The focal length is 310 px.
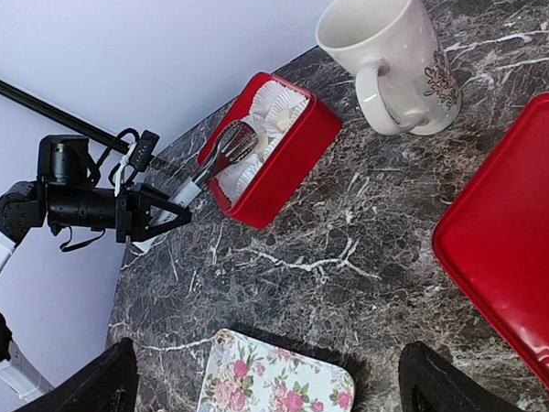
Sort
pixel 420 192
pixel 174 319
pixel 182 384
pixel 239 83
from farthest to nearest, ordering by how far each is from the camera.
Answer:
pixel 239 83
pixel 174 319
pixel 182 384
pixel 420 192

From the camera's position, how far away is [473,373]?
7.03 inches

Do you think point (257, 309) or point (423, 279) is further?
point (257, 309)

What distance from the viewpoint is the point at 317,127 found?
35.9cm

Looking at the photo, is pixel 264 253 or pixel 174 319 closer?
pixel 264 253

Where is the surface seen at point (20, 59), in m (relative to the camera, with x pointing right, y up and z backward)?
(-0.661, 0.383, -0.569)

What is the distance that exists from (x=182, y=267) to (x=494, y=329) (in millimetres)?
480

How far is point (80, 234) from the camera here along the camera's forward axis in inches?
30.05

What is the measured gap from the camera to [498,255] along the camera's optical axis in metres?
0.197

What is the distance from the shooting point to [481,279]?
0.659 feet

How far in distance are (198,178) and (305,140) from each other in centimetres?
15.6

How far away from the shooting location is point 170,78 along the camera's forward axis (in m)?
0.643

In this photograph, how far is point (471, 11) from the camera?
280 millimetres

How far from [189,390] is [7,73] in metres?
0.927

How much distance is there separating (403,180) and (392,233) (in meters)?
0.054

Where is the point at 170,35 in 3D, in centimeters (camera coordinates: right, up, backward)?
(-20.3, 33.6, -53.3)

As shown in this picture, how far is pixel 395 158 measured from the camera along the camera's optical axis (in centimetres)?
30.4

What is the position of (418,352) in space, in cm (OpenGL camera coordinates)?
(4.5, -4.5, -8.3)

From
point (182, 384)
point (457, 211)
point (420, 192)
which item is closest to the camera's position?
point (457, 211)

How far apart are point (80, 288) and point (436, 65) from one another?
0.907 metres

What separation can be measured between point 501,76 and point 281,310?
1.125 feet

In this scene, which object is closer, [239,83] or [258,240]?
[258,240]

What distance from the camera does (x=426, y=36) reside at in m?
0.191
